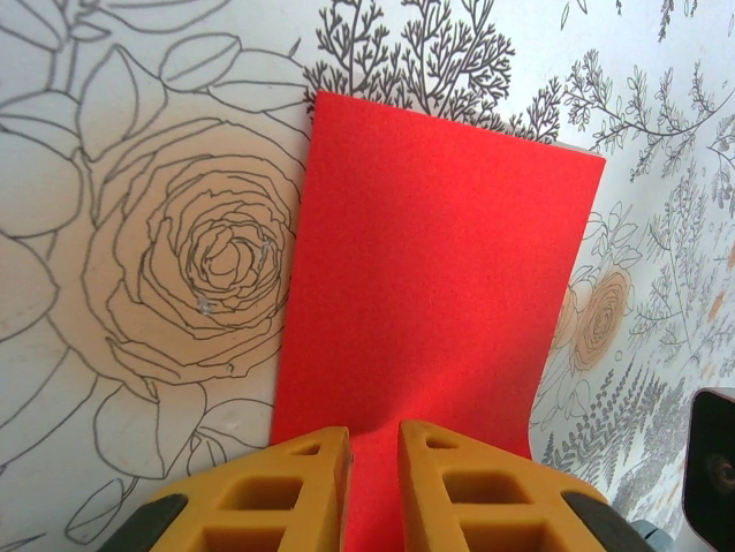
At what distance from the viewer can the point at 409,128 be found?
0.254ft

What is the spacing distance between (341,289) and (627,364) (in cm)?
17.4

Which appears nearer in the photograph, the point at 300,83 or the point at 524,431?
the point at 300,83

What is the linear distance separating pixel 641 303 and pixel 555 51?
12.9 cm

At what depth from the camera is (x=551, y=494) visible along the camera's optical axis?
0.062 m

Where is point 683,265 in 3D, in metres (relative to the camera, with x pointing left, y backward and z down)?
(-0.147, -0.210, -0.005)

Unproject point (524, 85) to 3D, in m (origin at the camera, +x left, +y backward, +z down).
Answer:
(-0.033, -0.096, -0.040)

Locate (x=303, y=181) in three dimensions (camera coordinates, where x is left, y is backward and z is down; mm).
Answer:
(10, -69, -14)

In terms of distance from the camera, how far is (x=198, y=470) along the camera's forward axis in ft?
0.239

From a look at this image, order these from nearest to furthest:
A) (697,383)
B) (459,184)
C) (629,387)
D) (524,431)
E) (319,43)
1. (319,43)
2. (459,184)
3. (524,431)
4. (629,387)
5. (697,383)

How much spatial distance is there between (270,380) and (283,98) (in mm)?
45

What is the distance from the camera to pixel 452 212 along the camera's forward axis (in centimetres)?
9.1

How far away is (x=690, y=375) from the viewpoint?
0.295m

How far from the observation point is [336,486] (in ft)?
0.239

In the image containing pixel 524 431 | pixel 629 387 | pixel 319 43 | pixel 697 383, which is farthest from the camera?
pixel 697 383

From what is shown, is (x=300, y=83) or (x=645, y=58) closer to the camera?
(x=300, y=83)

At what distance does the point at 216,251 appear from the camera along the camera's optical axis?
0.209 ft

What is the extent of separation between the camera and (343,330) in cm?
8.3

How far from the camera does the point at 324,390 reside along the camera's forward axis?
8.5 centimetres

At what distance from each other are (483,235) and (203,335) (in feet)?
0.203

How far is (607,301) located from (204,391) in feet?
0.479

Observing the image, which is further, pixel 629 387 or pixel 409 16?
pixel 629 387
